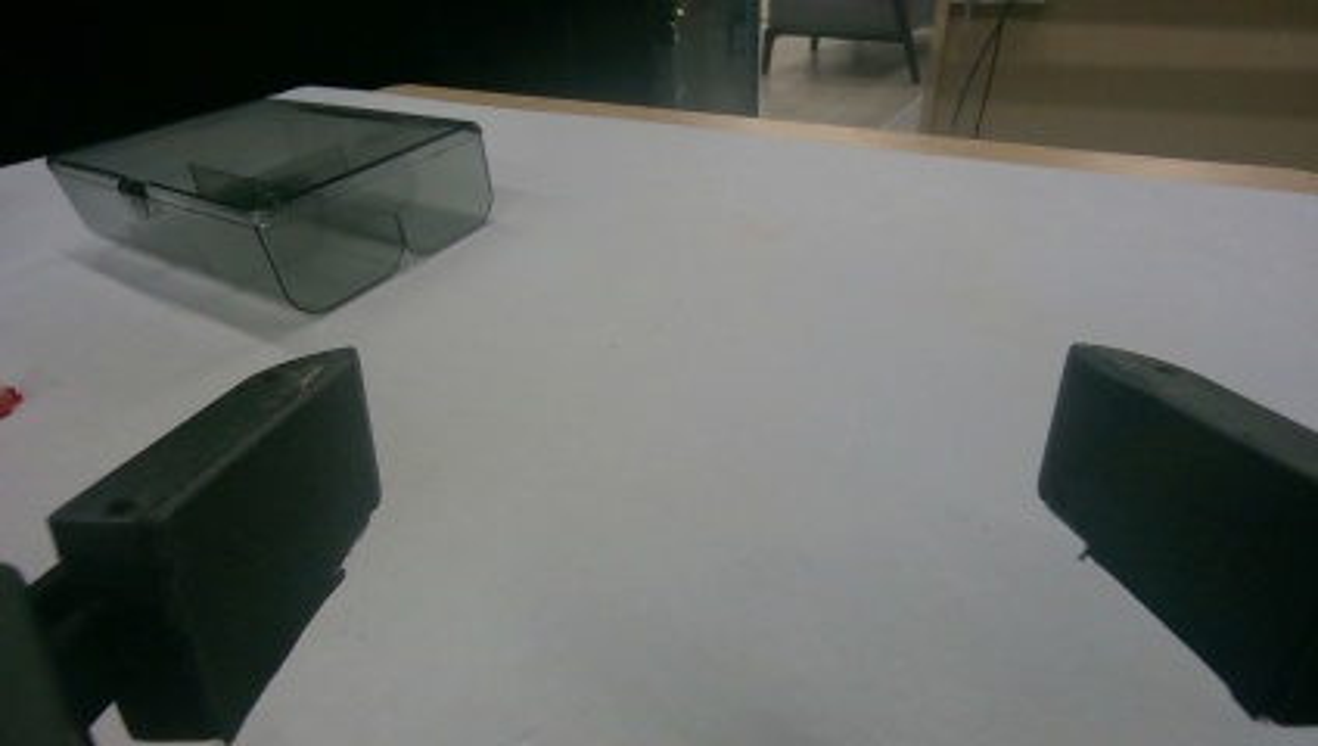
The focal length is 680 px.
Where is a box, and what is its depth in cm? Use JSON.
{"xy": [327, 200], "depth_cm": 26.9}
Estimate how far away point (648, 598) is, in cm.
15.8
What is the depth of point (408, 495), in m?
0.192
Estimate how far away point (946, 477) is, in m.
0.183
